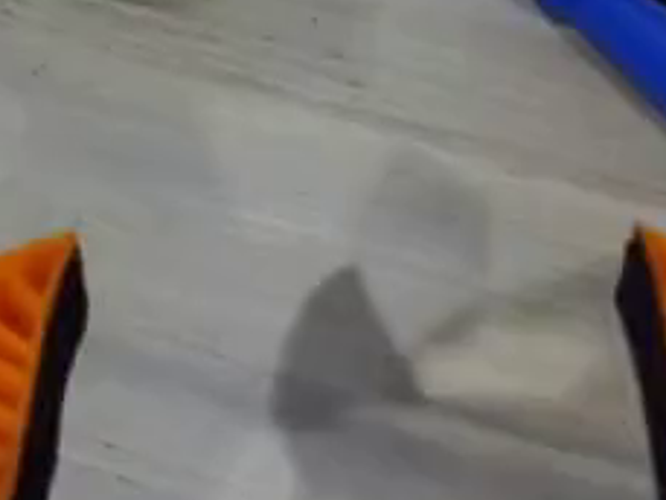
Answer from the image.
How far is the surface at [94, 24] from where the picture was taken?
Around 15.7 in.
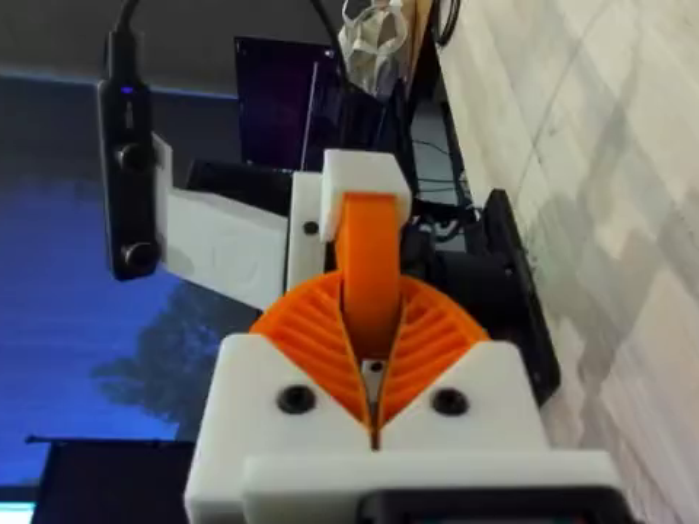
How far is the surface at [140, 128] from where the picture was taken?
Around 12.2 in.
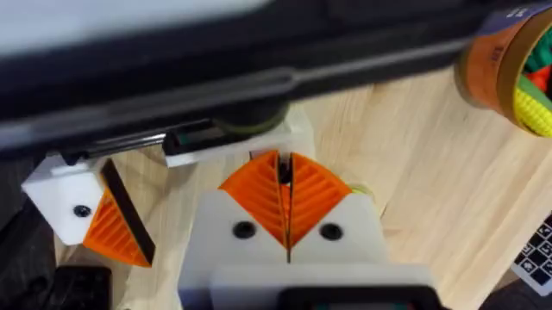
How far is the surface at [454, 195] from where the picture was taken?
Around 19.3 in.
